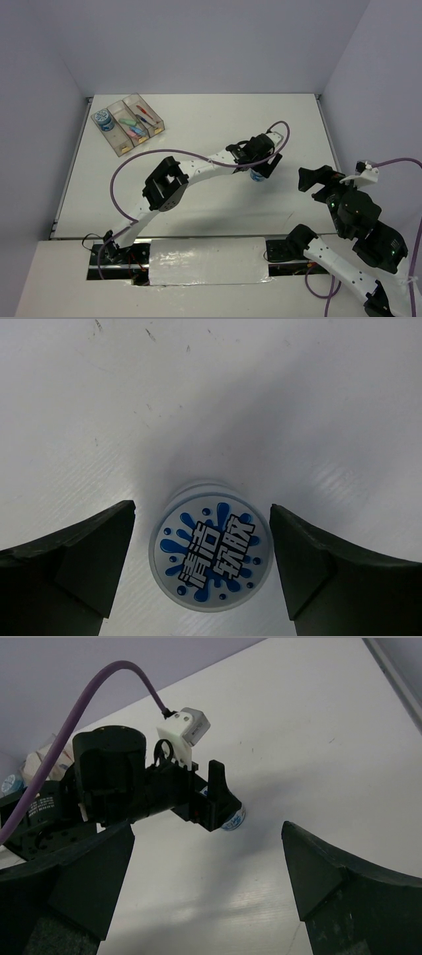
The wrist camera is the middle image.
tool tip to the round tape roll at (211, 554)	3 cm
